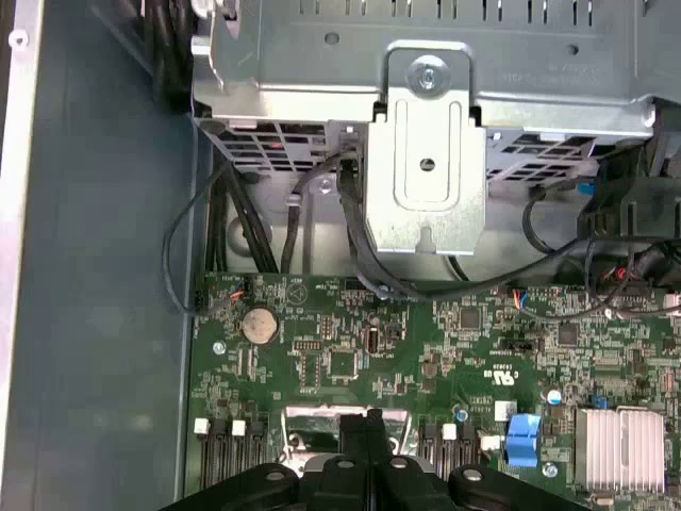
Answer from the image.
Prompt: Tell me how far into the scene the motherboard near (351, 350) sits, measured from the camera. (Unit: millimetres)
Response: The depth is 246 millimeters.

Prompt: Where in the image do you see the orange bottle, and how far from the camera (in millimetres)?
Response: This image doesn't seem to have an orange bottle in it.

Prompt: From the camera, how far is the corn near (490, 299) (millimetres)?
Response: This photo doesn't show any corn.

